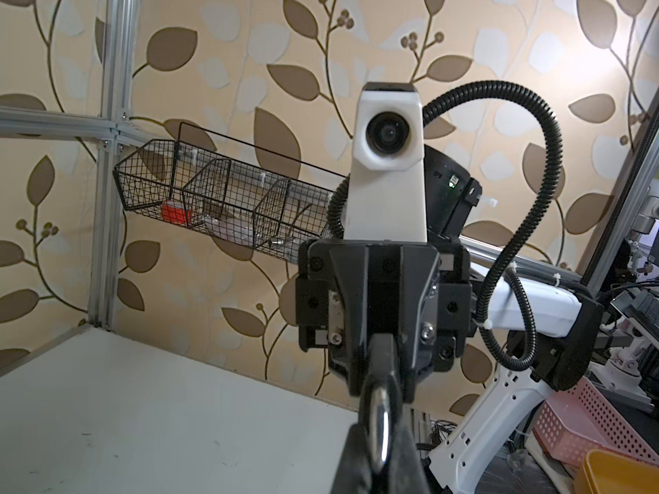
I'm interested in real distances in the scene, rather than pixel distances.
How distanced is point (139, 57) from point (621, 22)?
91.9 centimetres

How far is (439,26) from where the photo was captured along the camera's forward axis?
0.61 meters

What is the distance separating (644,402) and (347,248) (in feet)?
4.70

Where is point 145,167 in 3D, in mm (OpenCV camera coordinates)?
(-374, -155, 784)

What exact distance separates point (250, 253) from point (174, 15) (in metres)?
0.46

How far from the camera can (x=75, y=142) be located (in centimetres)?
72.9

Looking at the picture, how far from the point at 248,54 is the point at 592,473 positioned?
1069 mm

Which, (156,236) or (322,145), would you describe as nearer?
(322,145)

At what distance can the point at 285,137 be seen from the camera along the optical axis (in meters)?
0.72

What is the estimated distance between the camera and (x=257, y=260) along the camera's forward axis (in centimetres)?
81.0

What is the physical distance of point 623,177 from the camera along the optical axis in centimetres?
58.8

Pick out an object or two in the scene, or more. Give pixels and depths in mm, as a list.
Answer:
- padlock (379, 412): 86 mm

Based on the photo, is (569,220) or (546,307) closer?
(546,307)

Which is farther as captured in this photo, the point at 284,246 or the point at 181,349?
the point at 181,349

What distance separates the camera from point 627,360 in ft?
3.45

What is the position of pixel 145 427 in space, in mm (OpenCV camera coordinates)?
(-307, 291, 639)

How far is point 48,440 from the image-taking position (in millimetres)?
590

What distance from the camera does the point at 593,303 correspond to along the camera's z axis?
38.1 centimetres
